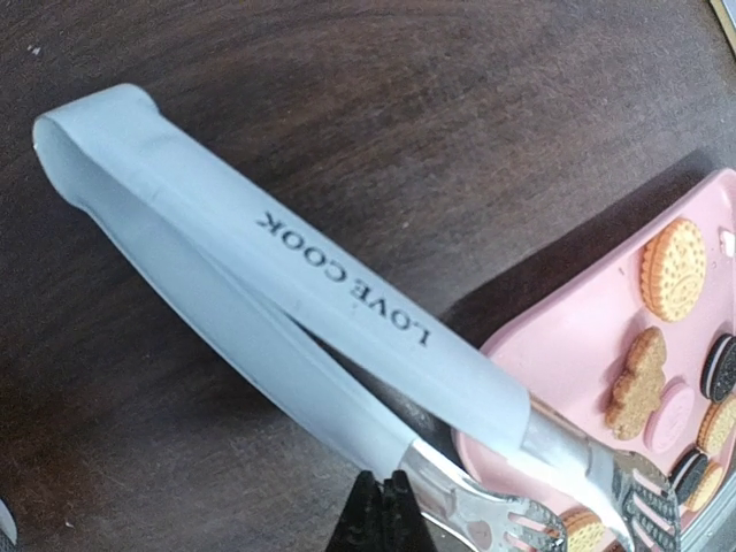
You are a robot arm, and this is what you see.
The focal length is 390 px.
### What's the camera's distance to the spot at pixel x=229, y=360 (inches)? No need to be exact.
4 inches

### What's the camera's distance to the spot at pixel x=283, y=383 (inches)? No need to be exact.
4 inches

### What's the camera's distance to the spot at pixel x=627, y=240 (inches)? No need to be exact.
5 inches

